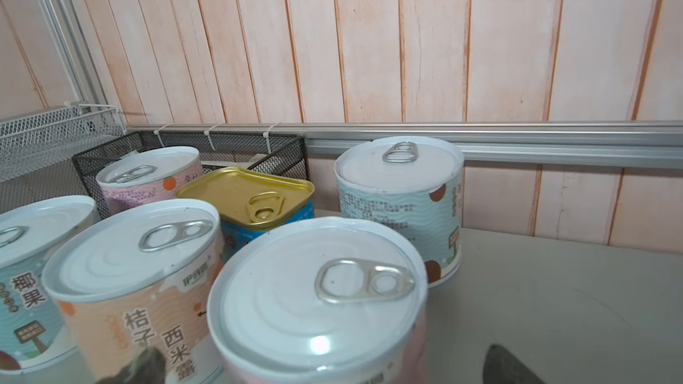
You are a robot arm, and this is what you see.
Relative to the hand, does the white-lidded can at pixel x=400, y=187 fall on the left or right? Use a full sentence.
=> Horizontally, the white-lidded can at pixel x=400, y=187 is offset from the gripper to the right.
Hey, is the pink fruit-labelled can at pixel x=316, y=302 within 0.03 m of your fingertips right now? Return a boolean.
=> True
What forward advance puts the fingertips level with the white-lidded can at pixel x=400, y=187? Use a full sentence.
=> The remaining forward travel before the fingers are even with the white-lidded can at pixel x=400, y=187 is 8.6 cm.
